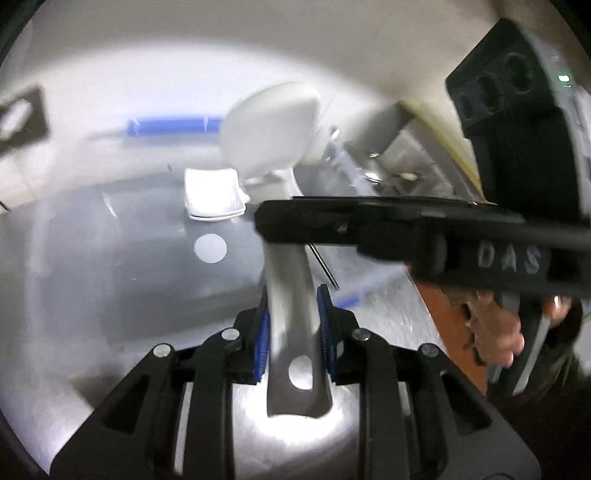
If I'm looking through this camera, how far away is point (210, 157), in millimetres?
Approx. 372 millimetres
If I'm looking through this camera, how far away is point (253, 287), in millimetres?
Approx. 309 millimetres
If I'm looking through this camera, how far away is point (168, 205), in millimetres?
Approx. 328 millimetres
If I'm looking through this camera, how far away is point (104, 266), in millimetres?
Approx. 254 millimetres
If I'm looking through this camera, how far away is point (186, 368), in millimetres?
Approx. 68 millimetres
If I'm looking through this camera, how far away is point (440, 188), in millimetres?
Approx. 405 millimetres
